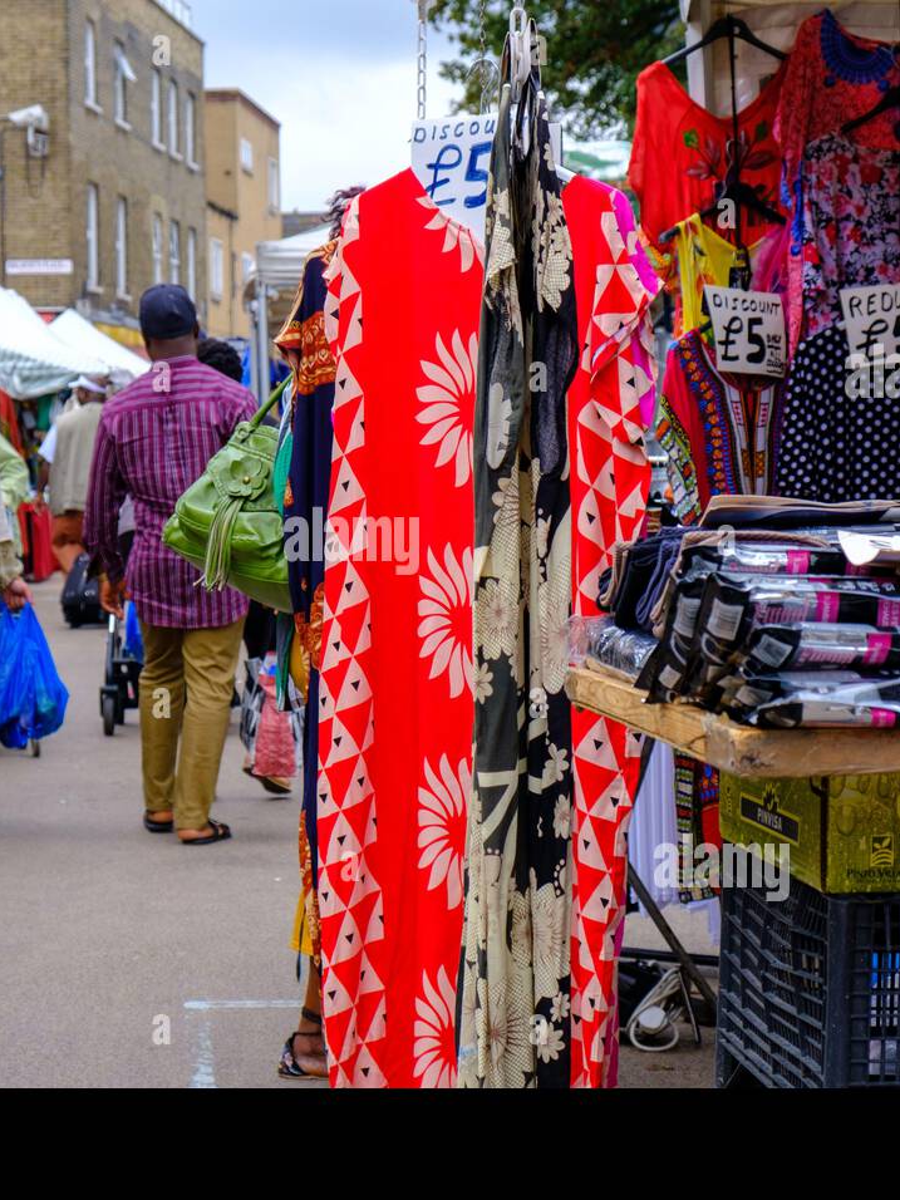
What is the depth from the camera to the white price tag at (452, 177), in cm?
366.2
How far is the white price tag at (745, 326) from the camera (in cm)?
451.2
